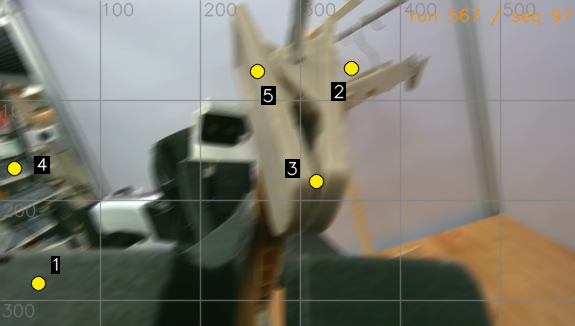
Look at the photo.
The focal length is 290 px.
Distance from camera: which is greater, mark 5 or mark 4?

Mark 4 is farther.

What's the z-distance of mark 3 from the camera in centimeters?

Looks like 6.3 cm.

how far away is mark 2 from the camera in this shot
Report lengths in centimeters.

It's 74.3 cm away.

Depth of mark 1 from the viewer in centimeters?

That's 3.1 cm.

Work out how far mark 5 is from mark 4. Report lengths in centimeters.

Somewhere around 491.0 cm.

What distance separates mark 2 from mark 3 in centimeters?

Straight line: 73.9 cm.

